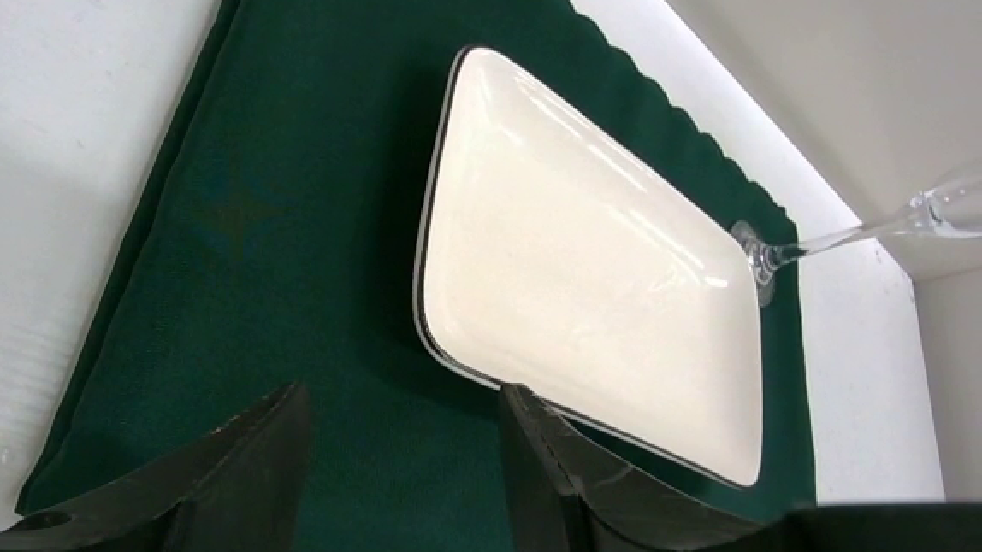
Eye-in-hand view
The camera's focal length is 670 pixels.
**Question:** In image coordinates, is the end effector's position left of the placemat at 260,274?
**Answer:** no

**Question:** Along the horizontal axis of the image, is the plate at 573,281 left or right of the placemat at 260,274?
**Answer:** right

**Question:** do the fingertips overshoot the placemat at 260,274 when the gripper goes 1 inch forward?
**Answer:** no

